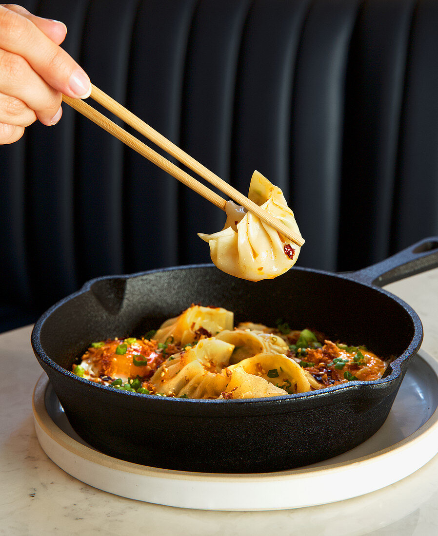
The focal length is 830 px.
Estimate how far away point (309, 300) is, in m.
0.50
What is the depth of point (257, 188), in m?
0.43
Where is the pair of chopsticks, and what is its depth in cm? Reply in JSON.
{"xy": [174, 153], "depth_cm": 36.4}
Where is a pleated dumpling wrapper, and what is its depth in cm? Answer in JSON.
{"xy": [255, 236], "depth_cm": 41.3}
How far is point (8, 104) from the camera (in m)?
0.36
